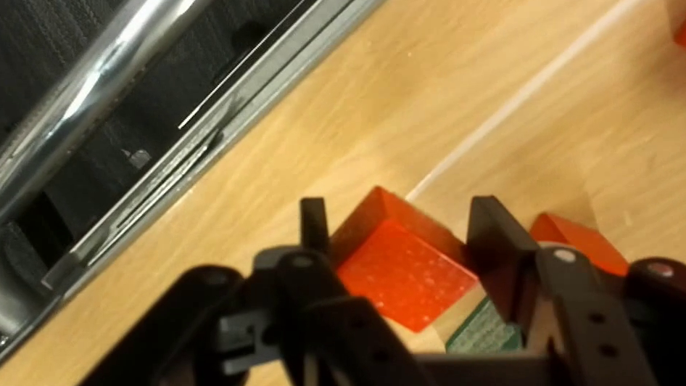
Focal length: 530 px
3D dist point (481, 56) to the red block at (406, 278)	0.084m
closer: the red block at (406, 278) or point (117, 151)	The red block at (406, 278)
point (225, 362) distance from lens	0.113m
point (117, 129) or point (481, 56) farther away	Point (117, 129)
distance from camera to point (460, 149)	0.201m
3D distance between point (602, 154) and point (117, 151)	1.139m
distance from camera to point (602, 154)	0.203m
